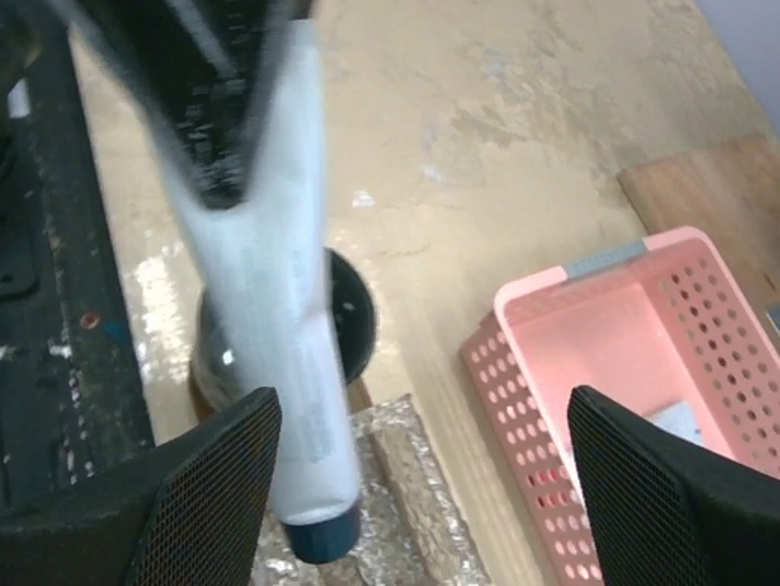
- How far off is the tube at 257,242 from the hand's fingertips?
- about 65mm
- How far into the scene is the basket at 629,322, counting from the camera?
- about 550mm
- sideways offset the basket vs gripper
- 169mm to the right
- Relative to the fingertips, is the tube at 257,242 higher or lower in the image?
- higher
